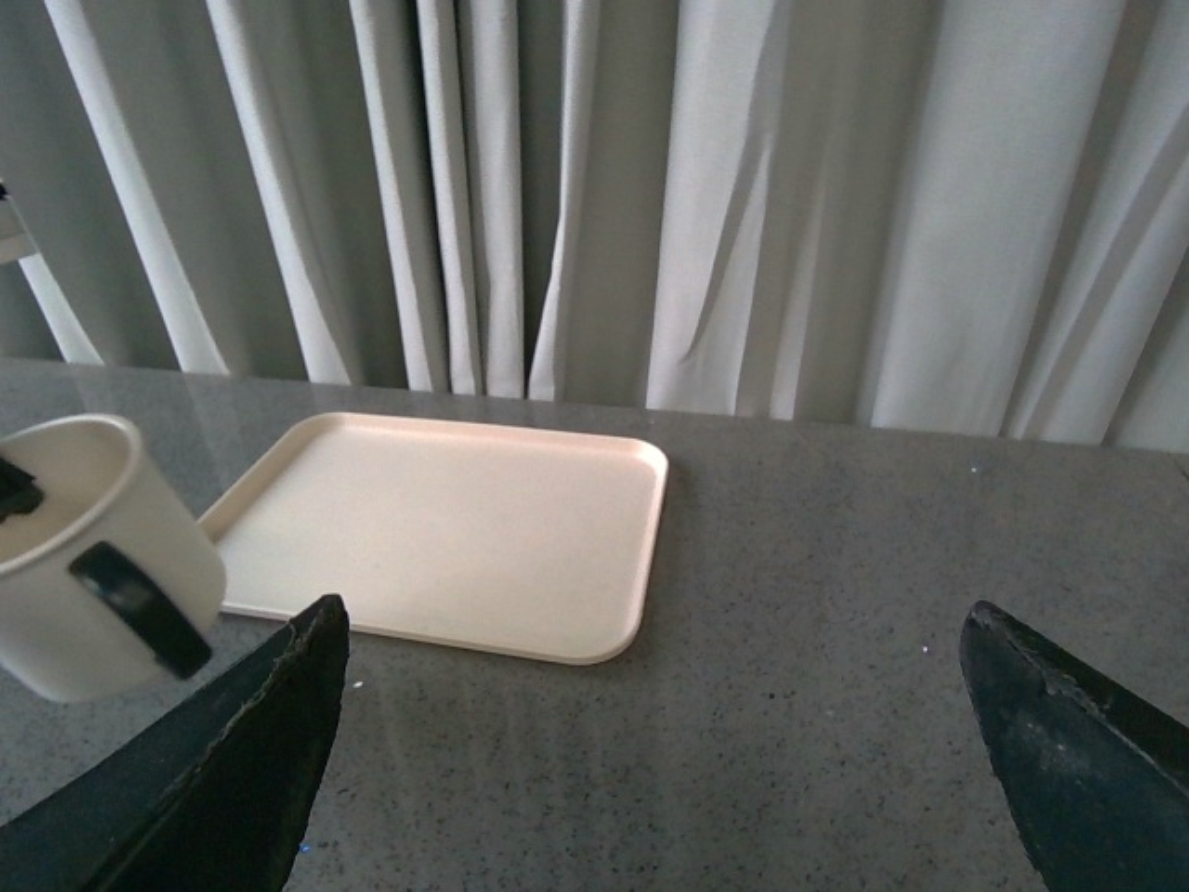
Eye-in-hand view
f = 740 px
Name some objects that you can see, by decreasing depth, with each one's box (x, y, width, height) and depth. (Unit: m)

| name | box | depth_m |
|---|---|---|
| gray curtain | [0, 0, 1189, 452] | 0.499 |
| beige tray | [201, 413, 466, 250] | 0.488 |

